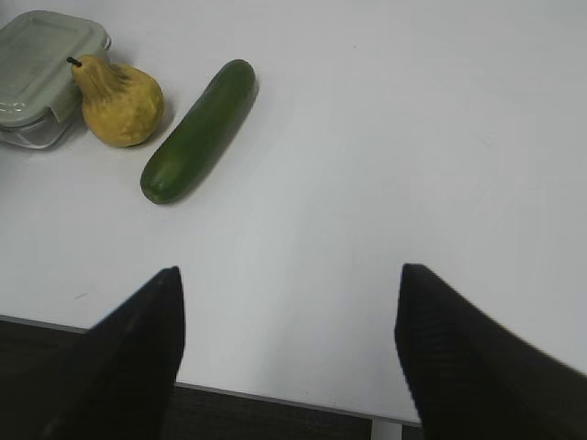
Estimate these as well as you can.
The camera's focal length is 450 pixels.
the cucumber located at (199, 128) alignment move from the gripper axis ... 0.076 m left, 0.031 m down
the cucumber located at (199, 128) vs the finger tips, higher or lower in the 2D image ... higher
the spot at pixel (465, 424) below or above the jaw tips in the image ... below
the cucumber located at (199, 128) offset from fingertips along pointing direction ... 0.291 m
